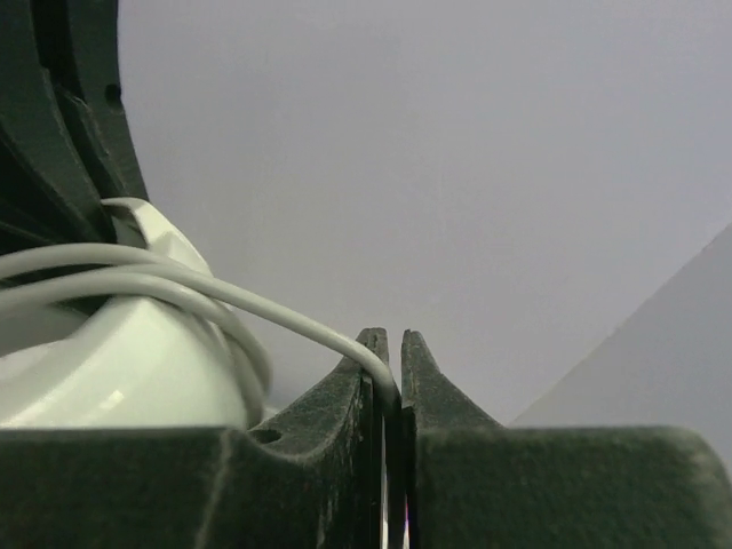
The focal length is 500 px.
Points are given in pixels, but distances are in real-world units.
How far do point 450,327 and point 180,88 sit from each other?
16.44 inches

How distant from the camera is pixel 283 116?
0.52 meters

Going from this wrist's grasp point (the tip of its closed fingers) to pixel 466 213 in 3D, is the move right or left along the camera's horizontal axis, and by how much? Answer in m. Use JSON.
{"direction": "right", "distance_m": 0.107}

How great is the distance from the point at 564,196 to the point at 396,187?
193 mm

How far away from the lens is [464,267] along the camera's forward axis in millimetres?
605

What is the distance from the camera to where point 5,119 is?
0.444 feet

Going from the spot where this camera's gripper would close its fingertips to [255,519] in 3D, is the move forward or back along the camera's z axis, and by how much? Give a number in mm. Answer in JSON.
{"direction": "back", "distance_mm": 114}

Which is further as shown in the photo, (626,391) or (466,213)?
(626,391)

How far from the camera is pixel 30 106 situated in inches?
5.45

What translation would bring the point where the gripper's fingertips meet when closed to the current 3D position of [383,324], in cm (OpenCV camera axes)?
(1.6, 4.6, 50.8)

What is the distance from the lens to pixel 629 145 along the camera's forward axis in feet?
1.69

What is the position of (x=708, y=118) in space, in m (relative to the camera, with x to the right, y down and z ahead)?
(0.367, -0.168, 0.496)

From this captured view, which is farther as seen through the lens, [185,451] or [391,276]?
[391,276]

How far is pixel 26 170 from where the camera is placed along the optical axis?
0.14m

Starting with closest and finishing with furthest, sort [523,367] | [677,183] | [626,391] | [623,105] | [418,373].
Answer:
[418,373], [623,105], [677,183], [626,391], [523,367]

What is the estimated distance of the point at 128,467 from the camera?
0.03 metres

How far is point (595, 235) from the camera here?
0.57 m

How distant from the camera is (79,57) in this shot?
147 mm

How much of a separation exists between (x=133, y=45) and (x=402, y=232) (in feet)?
1.07

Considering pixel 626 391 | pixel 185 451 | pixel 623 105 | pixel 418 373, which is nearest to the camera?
pixel 185 451

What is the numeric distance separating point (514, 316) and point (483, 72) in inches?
12.23

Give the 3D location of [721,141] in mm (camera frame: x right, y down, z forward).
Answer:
(391, -147, 508)

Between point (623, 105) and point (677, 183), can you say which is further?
point (677, 183)

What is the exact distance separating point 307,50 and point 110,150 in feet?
1.21

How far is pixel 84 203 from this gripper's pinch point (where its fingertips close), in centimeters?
10.1

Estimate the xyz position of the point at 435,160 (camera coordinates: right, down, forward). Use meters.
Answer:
(0.076, -0.124, 0.536)

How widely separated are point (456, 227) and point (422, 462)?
55.9 centimetres
